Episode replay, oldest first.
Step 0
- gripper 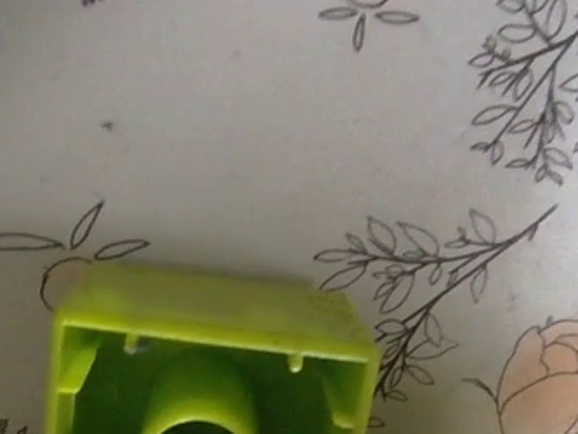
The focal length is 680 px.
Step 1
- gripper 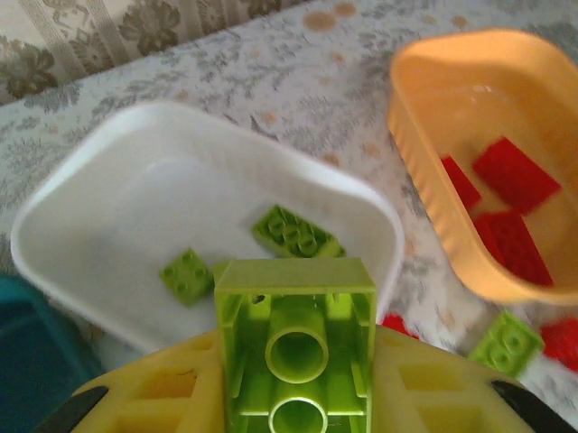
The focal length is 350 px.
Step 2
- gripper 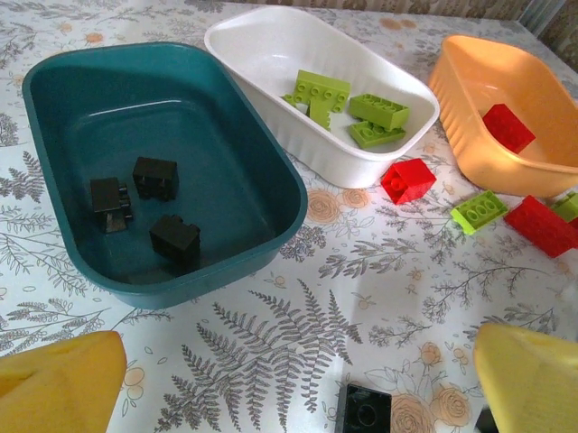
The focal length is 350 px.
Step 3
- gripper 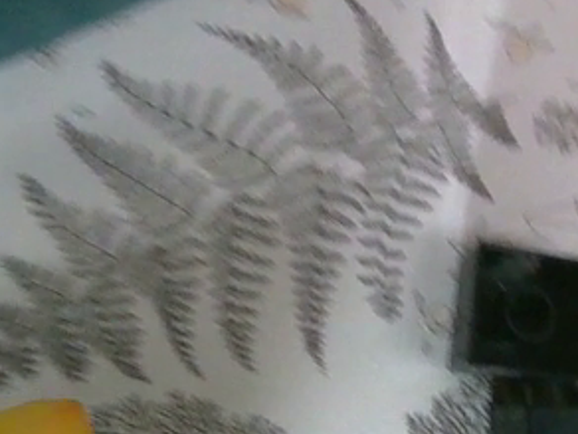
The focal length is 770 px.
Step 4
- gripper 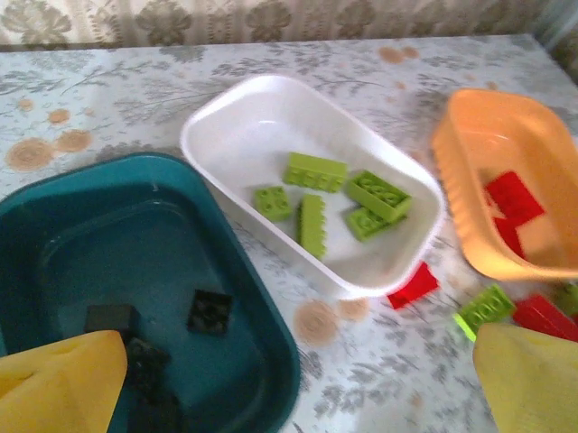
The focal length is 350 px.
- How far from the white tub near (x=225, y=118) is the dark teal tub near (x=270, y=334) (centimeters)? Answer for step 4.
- 22.4 cm or so.
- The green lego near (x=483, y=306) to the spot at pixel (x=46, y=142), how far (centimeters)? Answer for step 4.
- approx 47.8 cm
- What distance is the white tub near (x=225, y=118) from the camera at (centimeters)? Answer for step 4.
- That's 36.8 cm.
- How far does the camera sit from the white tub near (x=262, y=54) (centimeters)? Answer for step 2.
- Somewhere near 45.2 cm.
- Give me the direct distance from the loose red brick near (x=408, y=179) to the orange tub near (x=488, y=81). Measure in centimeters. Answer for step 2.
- It comes to 30.9 cm.
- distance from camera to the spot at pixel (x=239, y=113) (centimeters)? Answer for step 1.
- It's 36.0 cm away.
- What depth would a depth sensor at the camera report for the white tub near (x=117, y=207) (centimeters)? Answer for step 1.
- That's 30.3 cm.
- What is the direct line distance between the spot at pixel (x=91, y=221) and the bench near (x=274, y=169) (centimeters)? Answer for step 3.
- About 4.9 cm.
